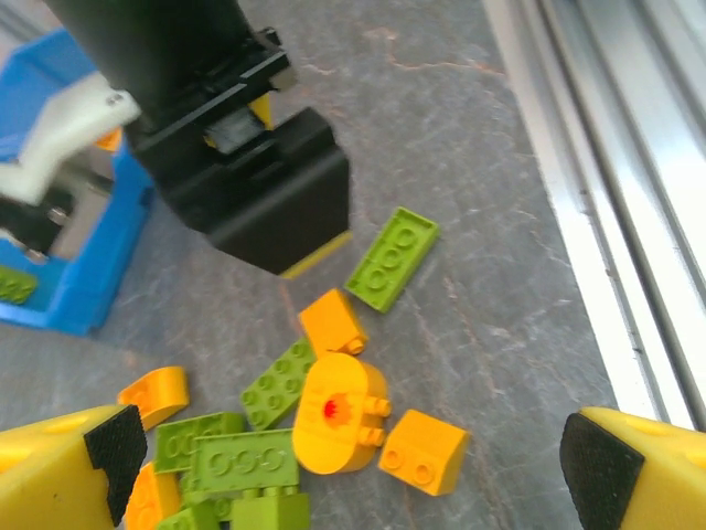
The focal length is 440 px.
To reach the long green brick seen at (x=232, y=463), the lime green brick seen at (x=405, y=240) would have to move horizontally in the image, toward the left.
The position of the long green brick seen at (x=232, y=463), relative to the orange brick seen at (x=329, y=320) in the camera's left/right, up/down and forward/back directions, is 0.058 metres left, 0.085 metres down and 0.014 metres back.
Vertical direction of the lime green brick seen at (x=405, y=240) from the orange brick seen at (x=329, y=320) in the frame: up
